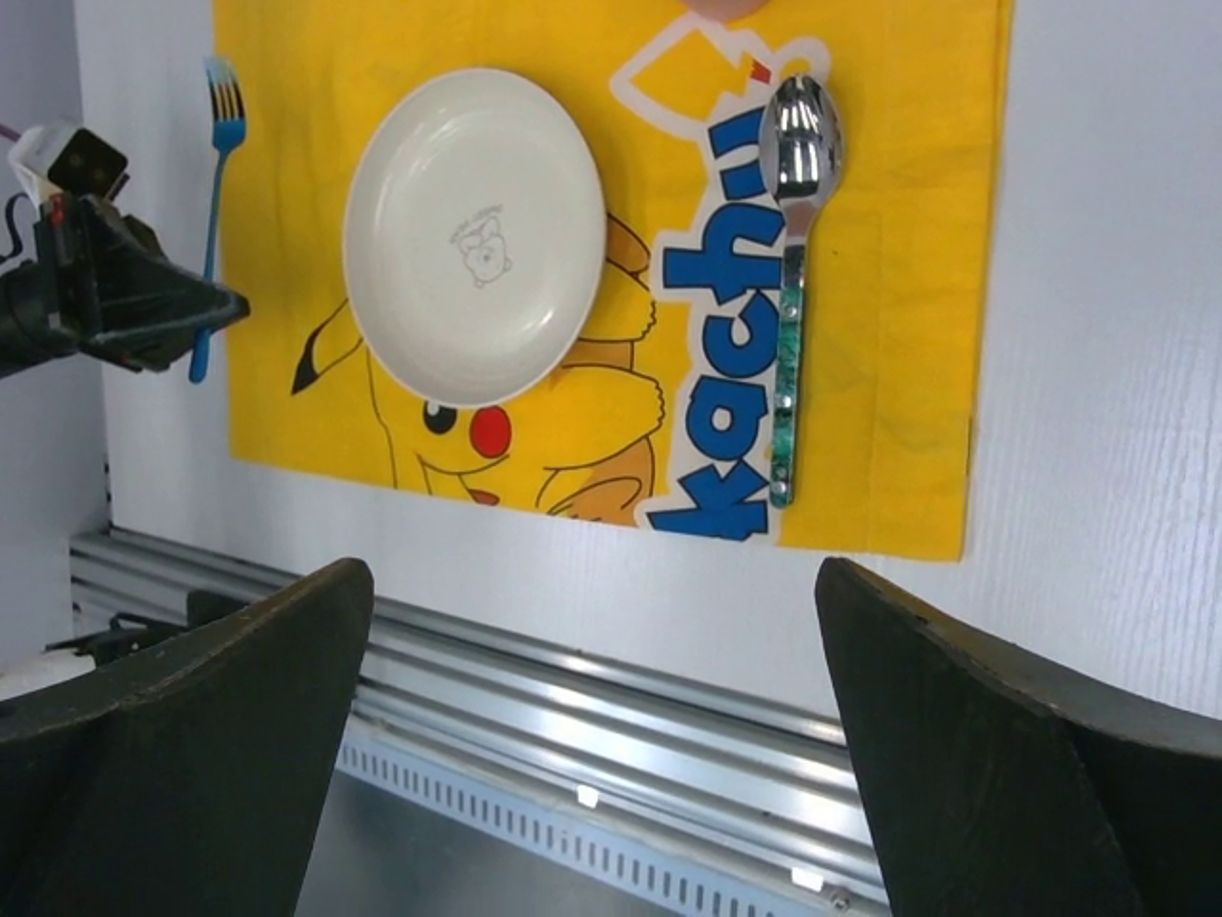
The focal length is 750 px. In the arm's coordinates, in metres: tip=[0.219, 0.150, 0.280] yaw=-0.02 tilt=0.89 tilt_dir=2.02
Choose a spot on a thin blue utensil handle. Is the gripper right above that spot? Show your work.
Thin blue utensil handle: pixel (787, 392)
Going straight down, the gripper lands at: (847, 458)
Gap right in the image ~ -0.030 m
Gap up in the image ~ 0.033 m
Image right, in the arm's axes = (cos(yaw), sin(yaw)) = (cos(-0.02), sin(-0.02)) = (1.000, -0.020)
Image up, in the arm's axes = (-sin(yaw), cos(yaw)) = (0.020, 1.000)
Move = gap right * image right + gap up * image up = -0.030 * (1.000, -0.020) + 0.033 * (0.020, 1.000) = (-0.029, 0.034) m
New position = tip + move = (0.219, 0.150) + (-0.029, 0.034) = (0.190, 0.184) m
Length of the move = sqrt((-0.029)**2 + 0.034**2) = 0.045 m
Lined up (within 0.02 m)? 0.045 >= 0.02, so no
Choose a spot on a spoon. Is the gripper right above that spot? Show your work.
Spoon: pixel (799, 125)
Going straight down, the gripper lands at: (847, 458)
Gap right in the image ~ -0.023 m
Gap up in the image ~ 0.160 m
Image right, in the arm's axes = (cos(yaw), sin(yaw)) = (cos(-0.02), sin(-0.02)) = (1.000, -0.020)
Image up, in the arm's axes = (-sin(yaw), cos(yaw)) = (0.020, 1.000)
Move = gap right * image right + gap up * image up = -0.023 * (1.000, -0.020) + 0.160 * (0.020, 1.000) = (-0.020, 0.160) m
New position = tip + move = (0.219, 0.150) + (-0.020, 0.160) = (0.199, 0.310) m
Length of the move = sqrt((-0.020)**2 + 0.160**2) = 0.161 m
Lined up (within 0.02 m)? 0.161 >= 0.02, so no
